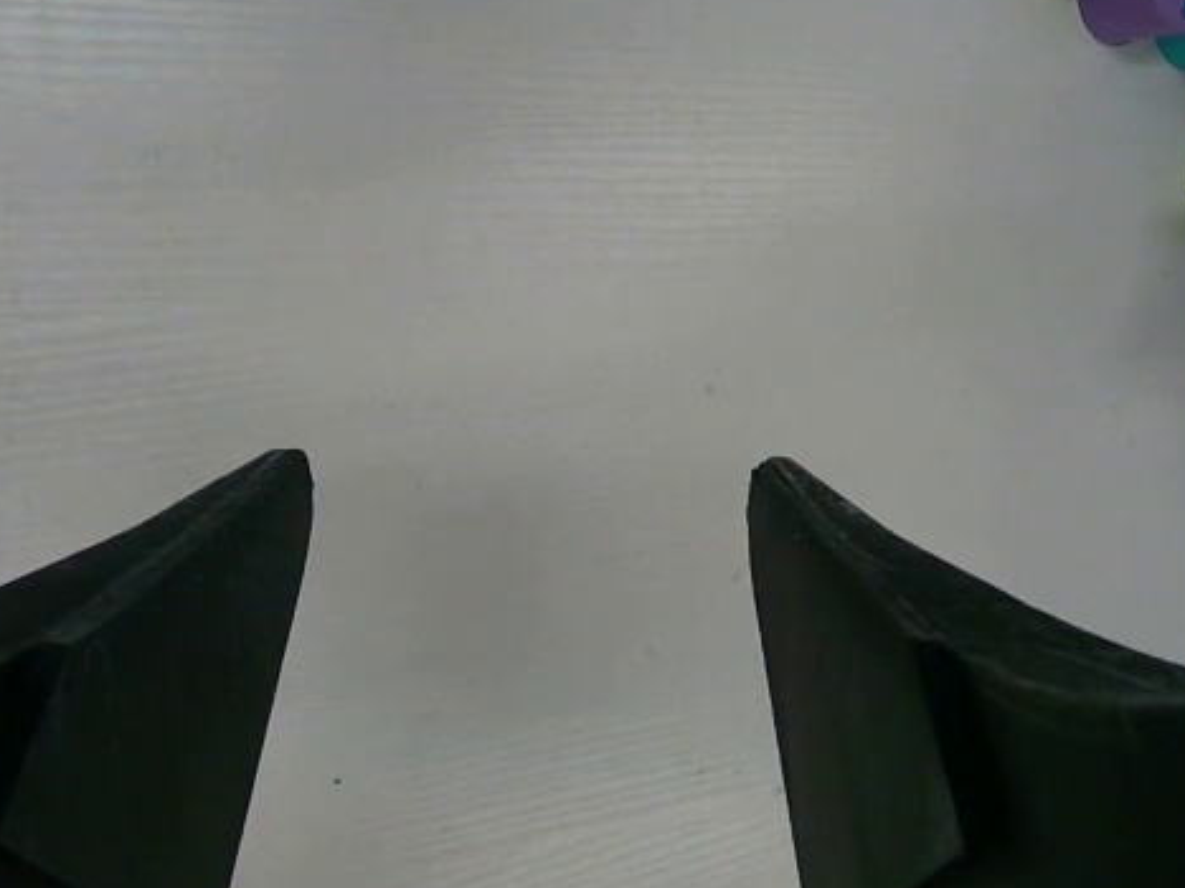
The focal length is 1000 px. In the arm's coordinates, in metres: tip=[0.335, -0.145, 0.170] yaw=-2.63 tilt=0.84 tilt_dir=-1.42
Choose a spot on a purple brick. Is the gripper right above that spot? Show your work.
Purple brick: pixel (1140, 6)
Spot straight below the gripper: (353, 366)
Offset right in the image ≈ 0.262 m
Offset up in the image ≈ 0.118 m
Image right, in the arm's axes = (cos(yaw), sin(yaw)) = (cos(-2.63), sin(-2.63)) = (-0.872, -0.490)
Image up, in the arm's axes = (-sin(yaw), cos(yaw)) = (0.490, -0.872)
Move = offset right × image right + offset up × image up = 0.262 × (-0.872, -0.490) + 0.118 × (0.490, -0.872) = (-0.171, -0.231) m
Target = tip + move = (0.335, -0.145) + (-0.171, -0.231) = (0.164, -0.376) m
Length of the move = √((-0.171)² + (-0.231)²) = 0.287 m
Lined up (within 0.02 m)? 0.287 ≥ 0.02, so no
